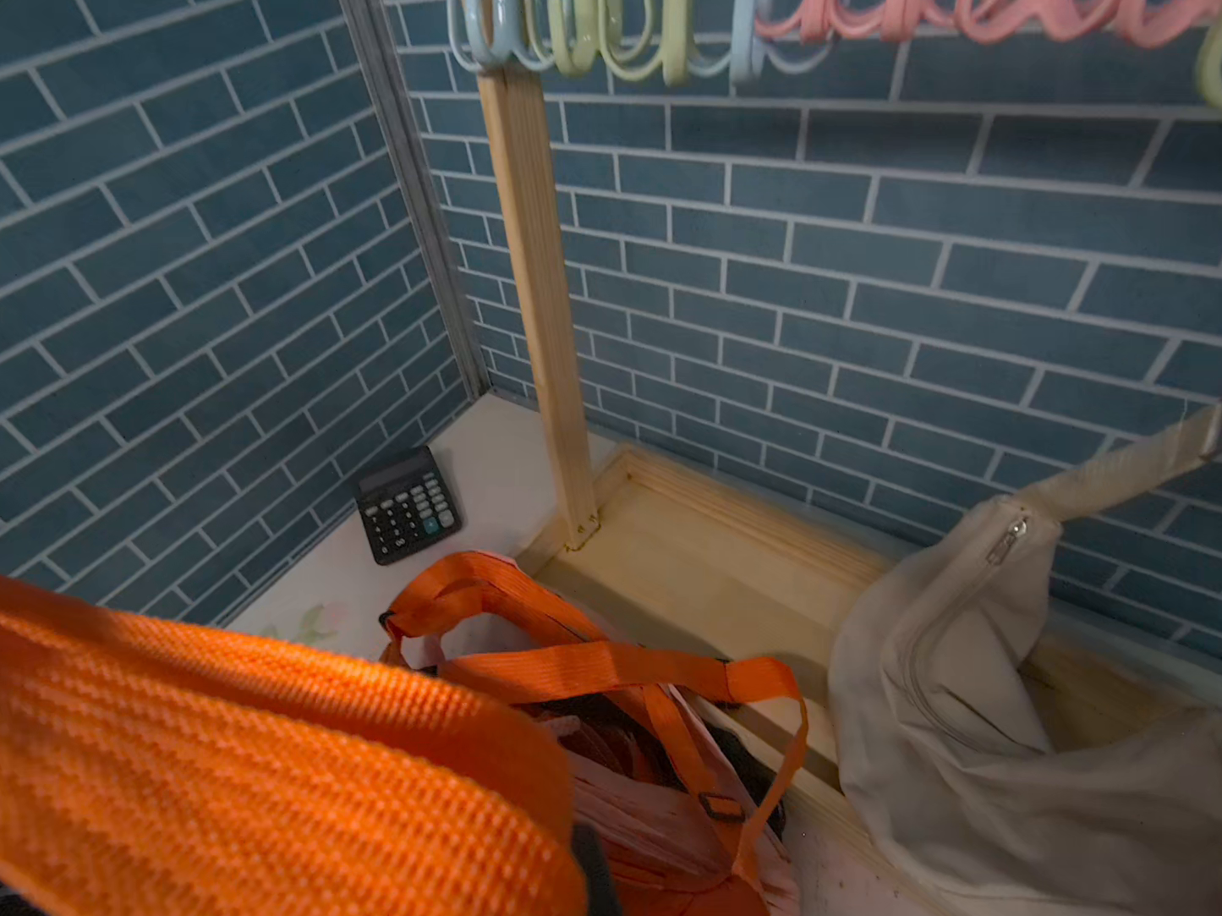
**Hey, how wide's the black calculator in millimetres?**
116 millimetres

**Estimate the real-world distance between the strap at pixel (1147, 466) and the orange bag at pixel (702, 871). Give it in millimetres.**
316 millimetres

